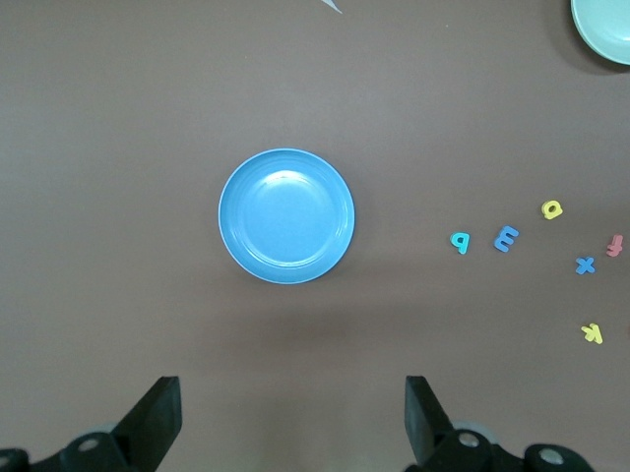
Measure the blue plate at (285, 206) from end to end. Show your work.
Real size: about 19.6 cm
Edges: (286, 148), (286, 283)
Size in pixels = 283 - 148 = 135 px
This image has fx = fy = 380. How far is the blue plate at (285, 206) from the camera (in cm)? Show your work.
Depth = focal length * real size / size in pixels = 380 * 19.6 / 135 = 55.2 cm
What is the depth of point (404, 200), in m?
0.568
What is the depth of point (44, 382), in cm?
62.9
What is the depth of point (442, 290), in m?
0.589
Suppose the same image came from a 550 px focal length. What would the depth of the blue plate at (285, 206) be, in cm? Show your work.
Depth = focal length * real size / size in pixels = 550 * 19.6 / 135 = 79.9 cm
